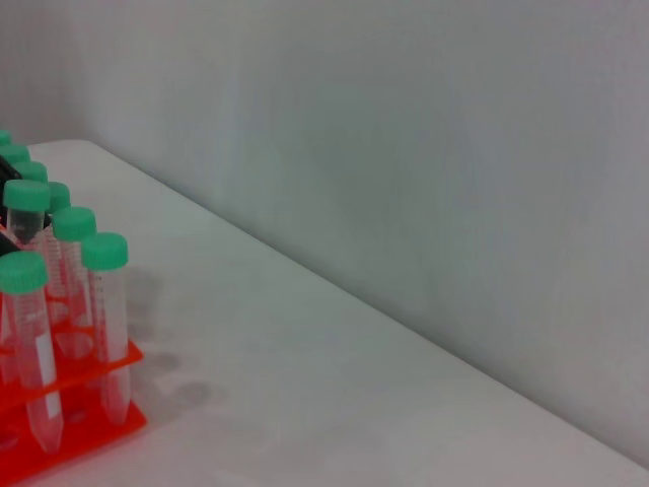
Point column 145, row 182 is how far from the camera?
663 mm
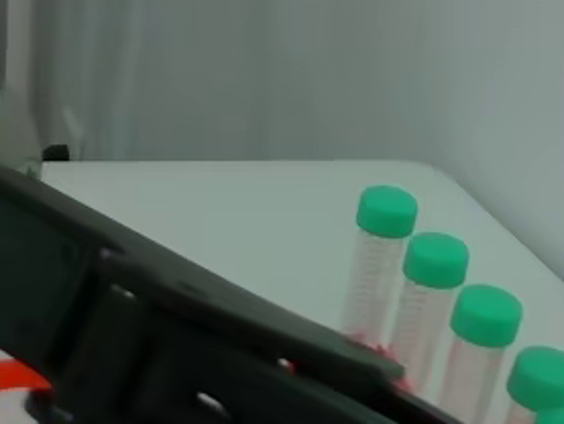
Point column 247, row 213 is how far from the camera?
660 mm
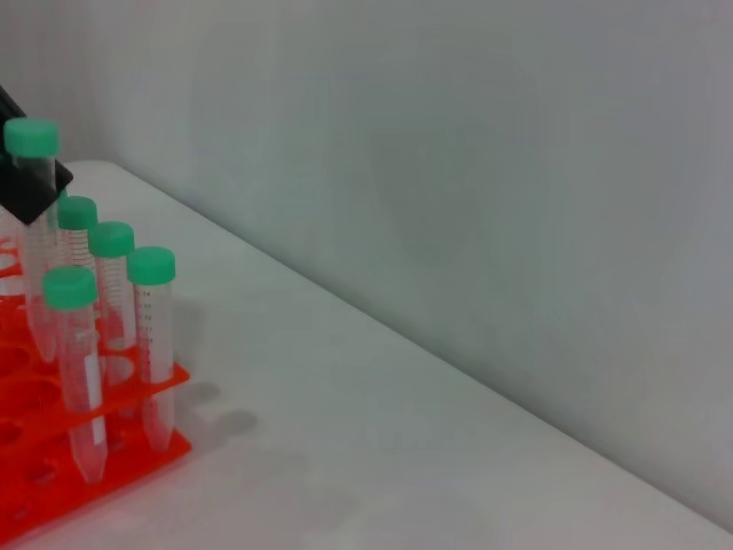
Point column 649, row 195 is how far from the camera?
347 mm
